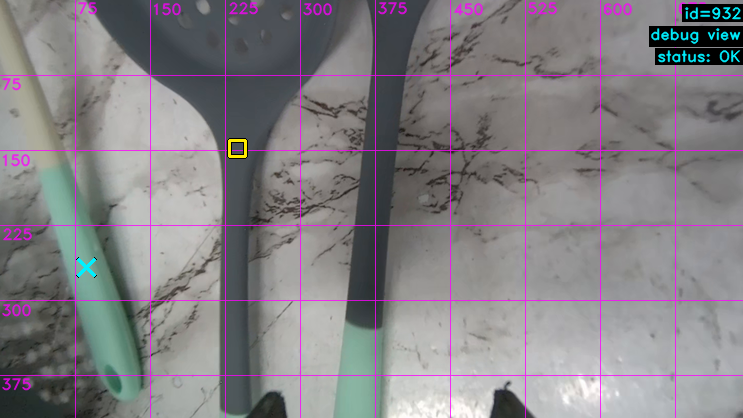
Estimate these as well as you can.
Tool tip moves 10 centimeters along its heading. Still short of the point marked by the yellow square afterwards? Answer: No.
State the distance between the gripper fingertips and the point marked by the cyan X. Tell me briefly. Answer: 15.7 centimeters, roughly.
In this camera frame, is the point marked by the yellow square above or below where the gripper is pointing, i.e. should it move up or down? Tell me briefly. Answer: Should be up.
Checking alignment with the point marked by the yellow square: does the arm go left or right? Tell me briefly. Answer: Left, as far as I can tell.
